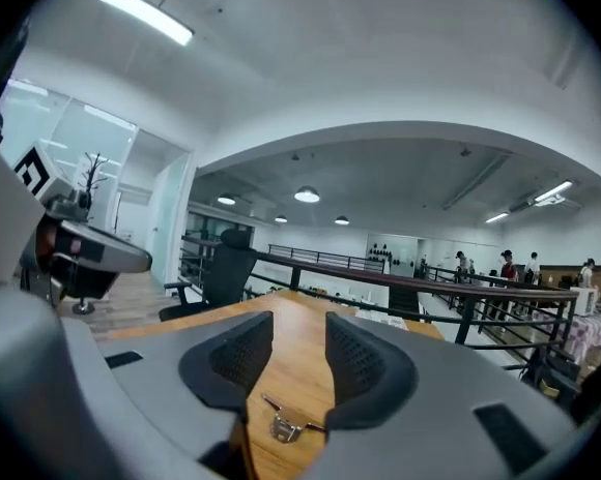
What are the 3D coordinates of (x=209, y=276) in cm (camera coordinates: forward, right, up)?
(142.8, -90.5, -37.2)

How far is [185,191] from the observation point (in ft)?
7.762

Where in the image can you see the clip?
[287, 421]

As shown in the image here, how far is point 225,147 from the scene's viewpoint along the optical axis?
7.152ft

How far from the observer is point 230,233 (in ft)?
4.726

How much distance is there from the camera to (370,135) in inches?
51.19

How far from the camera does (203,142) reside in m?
2.451

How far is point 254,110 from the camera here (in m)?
2.012

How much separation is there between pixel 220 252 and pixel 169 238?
5.364ft

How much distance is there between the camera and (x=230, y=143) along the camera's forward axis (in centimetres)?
212.6

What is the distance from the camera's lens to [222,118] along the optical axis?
2.506 m

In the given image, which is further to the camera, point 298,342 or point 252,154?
point 252,154

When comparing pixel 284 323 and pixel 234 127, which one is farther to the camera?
pixel 234 127

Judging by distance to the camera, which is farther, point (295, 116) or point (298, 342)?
point (295, 116)

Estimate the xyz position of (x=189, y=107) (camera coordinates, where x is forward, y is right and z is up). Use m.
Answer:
(2.001, -2.071, 2.470)

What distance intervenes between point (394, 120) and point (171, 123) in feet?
10.682

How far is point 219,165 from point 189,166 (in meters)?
0.621

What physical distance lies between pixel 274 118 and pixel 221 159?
1071 millimetres
